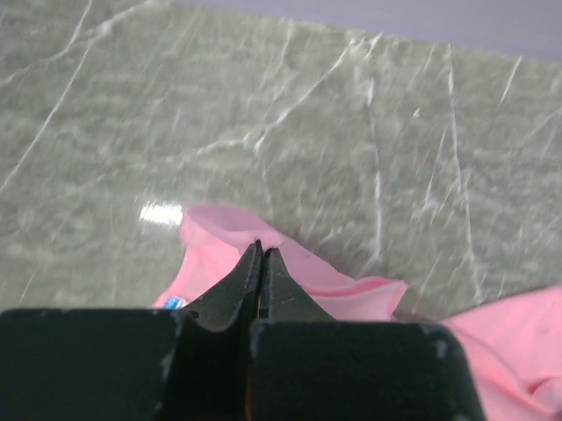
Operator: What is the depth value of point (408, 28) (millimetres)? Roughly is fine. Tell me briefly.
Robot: Point (408, 28) has a depth from the camera of 398 mm.
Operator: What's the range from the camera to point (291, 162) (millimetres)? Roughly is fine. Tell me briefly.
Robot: The image puts point (291, 162) at a depth of 389 mm.
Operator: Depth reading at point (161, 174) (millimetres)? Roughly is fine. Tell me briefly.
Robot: From the lens, point (161, 174) is about 378 mm away.
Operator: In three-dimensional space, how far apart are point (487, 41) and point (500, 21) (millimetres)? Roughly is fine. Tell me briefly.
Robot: Point (487, 41) and point (500, 21) are 35 mm apart.
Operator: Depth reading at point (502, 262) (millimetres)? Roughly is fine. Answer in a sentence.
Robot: In this image, the depth of point (502, 262) is roughly 399 mm.
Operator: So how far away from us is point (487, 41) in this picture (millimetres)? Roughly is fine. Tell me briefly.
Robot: The camera is separated from point (487, 41) by 402 mm.
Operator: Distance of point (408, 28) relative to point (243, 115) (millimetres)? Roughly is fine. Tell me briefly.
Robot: Point (243, 115) and point (408, 28) sit about 219 mm from each other.
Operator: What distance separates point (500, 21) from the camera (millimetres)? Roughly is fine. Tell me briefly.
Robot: Point (500, 21) is at a depth of 367 mm.
